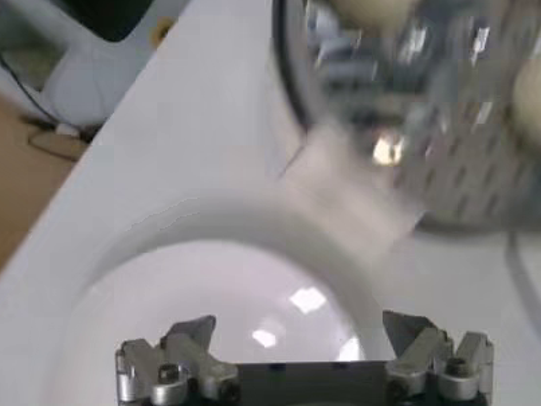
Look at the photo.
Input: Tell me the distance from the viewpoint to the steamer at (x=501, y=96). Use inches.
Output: Around 13.2 in
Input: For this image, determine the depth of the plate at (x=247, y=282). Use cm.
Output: Around 44.2 cm
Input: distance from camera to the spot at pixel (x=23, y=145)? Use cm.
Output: Around 116.7 cm
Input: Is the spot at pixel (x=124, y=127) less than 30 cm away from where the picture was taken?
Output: No
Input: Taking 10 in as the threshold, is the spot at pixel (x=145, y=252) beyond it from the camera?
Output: Yes
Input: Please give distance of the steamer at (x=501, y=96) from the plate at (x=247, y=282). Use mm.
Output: Around 278 mm
